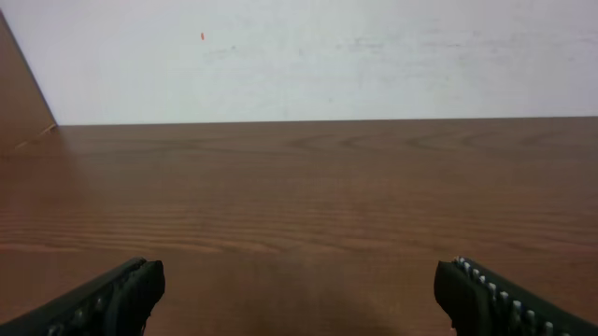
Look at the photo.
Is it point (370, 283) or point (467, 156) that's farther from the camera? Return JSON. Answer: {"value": "point (467, 156)"}
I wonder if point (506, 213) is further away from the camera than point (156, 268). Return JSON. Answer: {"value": true}
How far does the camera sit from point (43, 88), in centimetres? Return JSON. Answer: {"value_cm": 61.0}
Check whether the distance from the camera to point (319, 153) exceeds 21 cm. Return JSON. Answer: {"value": true}
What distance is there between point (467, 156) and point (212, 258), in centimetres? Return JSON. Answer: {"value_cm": 41.3}
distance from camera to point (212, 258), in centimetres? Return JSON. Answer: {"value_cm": 31.8}
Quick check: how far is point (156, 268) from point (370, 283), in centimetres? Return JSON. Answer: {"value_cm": 23.8}
